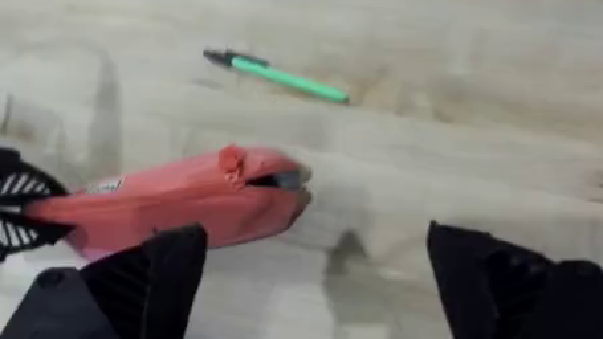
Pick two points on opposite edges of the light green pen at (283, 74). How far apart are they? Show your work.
True size ≈ 14.5 cm
Opposite edges: (206, 50), (346, 95)
Size in the image = √((346 - 206)² + (95 - 50)²) = 147 px
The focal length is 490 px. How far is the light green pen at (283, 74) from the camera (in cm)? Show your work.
Depth = focal length · true size / size in the image = 490 · 14.5 / 147 = 48.3 cm
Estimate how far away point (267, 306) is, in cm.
43.9
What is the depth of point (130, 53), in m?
0.489
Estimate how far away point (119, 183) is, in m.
0.413
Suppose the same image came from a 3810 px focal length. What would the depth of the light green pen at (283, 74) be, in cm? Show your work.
Depth = focal length · true size / size in the image = 3810 · 14.5 / 147 = 375.8 cm
